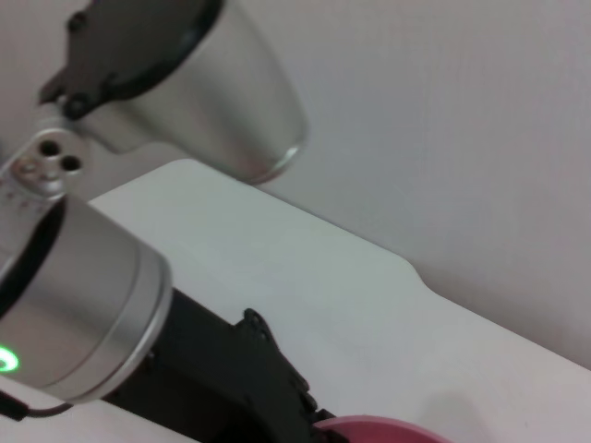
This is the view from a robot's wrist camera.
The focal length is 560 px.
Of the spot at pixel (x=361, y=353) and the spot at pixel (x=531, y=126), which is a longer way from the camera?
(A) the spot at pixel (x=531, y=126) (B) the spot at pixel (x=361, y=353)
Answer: B
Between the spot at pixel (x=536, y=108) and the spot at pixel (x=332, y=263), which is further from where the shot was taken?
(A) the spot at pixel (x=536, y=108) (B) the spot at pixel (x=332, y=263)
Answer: B
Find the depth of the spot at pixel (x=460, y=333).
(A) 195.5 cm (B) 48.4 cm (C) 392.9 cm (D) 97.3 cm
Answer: B
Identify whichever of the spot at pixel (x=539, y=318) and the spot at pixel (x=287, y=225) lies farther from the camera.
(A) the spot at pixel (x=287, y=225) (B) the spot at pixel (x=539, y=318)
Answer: A
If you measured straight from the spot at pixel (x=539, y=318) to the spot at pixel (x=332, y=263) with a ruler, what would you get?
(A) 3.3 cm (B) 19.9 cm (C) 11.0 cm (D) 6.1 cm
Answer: B
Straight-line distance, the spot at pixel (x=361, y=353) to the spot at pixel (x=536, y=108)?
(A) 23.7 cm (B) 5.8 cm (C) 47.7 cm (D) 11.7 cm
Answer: A
